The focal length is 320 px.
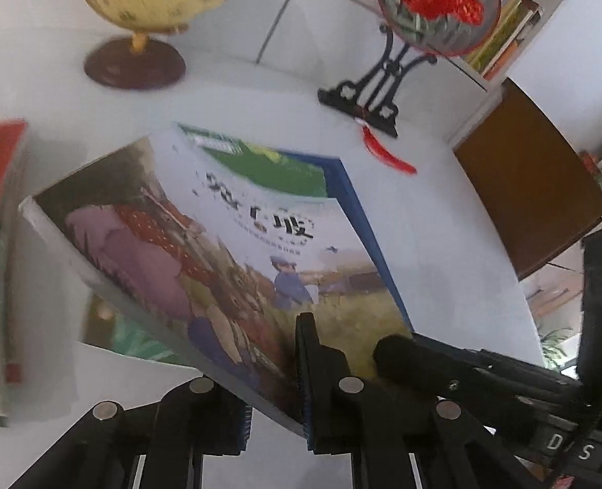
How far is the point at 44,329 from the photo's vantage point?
14.7cm

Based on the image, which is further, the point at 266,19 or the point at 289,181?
the point at 266,19

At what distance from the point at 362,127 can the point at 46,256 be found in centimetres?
46.8

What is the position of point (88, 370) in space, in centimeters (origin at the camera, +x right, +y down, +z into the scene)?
(-12.7, 7.8, 15.0)

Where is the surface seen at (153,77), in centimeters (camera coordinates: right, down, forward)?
(-17.1, -20.0, 30.9)

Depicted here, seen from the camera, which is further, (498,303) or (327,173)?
(498,303)

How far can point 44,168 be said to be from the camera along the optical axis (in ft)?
0.652

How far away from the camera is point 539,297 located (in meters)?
0.724

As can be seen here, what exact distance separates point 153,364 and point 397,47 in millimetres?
512

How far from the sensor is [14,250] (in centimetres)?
15.6

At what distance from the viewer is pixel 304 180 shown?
311 millimetres

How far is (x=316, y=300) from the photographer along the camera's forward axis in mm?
154

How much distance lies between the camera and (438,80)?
54.0cm

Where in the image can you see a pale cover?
(238, 259)

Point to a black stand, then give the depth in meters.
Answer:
[374,89], 0.469 meters

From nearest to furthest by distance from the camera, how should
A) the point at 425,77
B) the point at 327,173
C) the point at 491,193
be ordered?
the point at 327,173 → the point at 425,77 → the point at 491,193

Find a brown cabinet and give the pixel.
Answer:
(531, 186)

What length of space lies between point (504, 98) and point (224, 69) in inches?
23.86

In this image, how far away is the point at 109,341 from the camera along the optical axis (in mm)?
162

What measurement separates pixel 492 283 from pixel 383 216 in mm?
235
